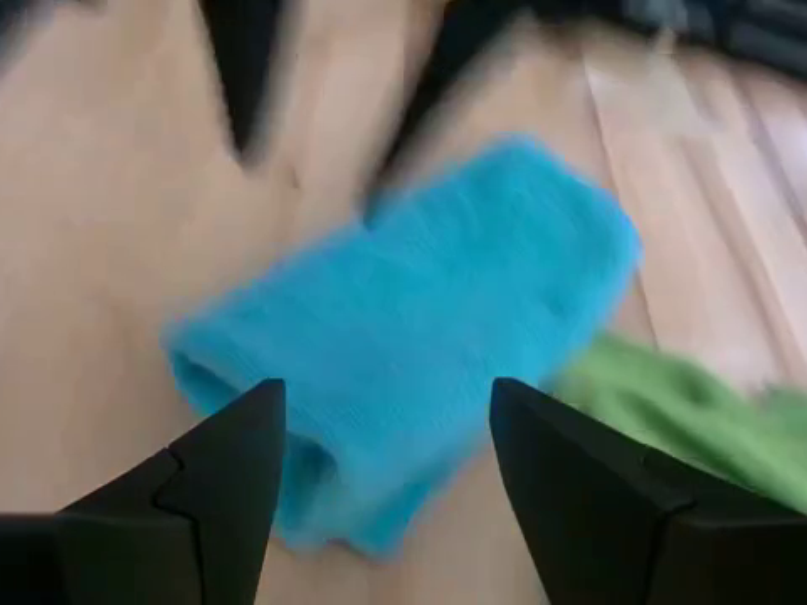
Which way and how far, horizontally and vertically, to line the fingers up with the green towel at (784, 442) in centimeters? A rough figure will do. 15 to the right and 6 down
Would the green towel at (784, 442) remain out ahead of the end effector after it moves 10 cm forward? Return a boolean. false
